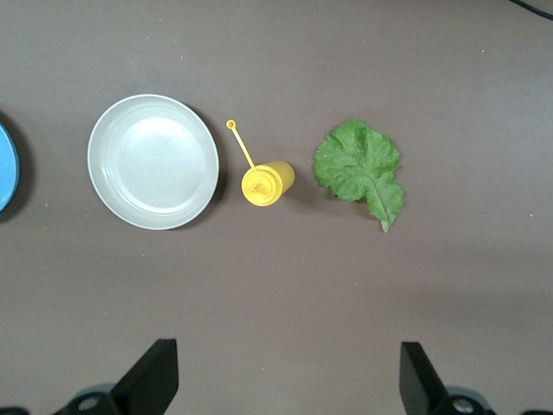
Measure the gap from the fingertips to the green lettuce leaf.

42.1 centimeters

